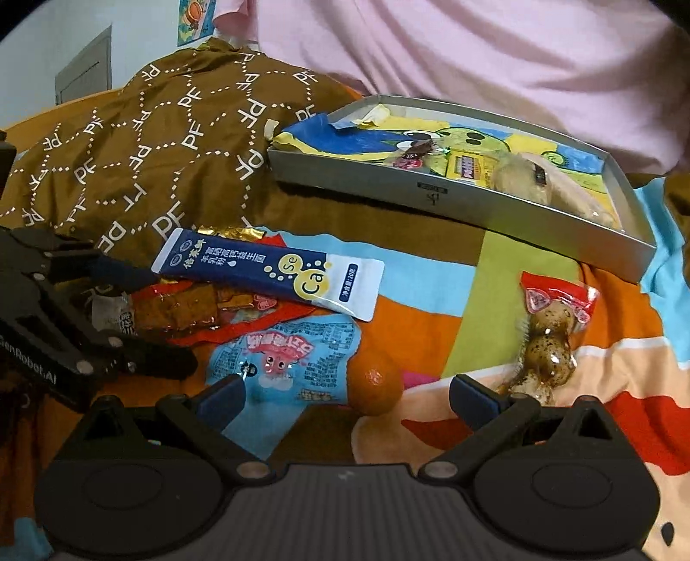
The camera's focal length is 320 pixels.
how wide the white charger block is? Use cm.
I'd need a view that shows the white charger block, and this one doesn't.
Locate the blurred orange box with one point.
I don't see a blurred orange box.
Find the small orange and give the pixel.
x=375, y=384
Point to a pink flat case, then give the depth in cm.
This photo doesn't show any pink flat case.
